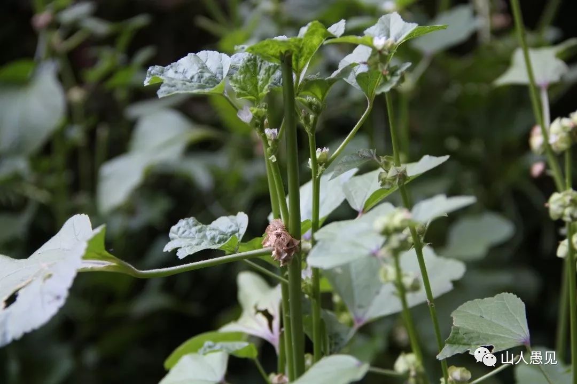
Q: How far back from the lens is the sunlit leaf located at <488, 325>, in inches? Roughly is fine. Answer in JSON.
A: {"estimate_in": 17}
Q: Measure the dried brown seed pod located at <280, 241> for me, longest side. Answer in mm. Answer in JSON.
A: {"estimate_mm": 20}
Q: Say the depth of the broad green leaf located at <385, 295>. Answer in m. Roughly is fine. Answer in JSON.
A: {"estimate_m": 0.54}
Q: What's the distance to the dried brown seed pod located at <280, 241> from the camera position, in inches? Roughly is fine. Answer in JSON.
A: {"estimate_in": 16}
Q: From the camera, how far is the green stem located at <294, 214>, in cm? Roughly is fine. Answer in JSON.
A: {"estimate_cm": 41}
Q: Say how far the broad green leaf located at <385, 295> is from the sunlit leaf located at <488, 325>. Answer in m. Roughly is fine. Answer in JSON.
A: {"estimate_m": 0.11}
